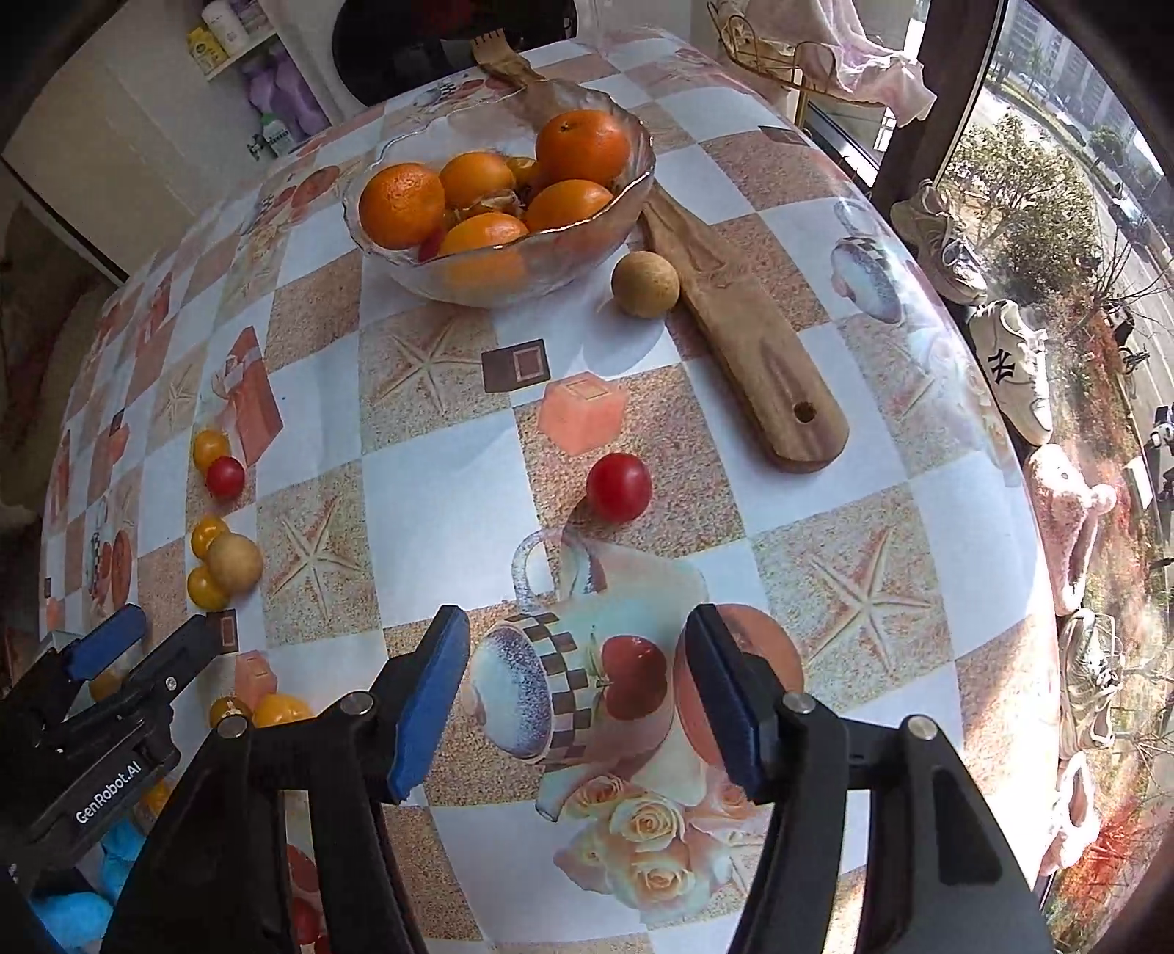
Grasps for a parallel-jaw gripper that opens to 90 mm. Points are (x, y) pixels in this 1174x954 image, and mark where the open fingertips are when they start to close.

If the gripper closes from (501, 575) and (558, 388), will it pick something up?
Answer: No

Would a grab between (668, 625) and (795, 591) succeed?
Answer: No

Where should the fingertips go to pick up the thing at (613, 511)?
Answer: [[555, 503], [685, 484]]

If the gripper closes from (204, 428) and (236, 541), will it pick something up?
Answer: No

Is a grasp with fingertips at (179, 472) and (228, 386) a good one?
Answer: No

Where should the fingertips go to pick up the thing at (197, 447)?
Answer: [[203, 503], [249, 432]]

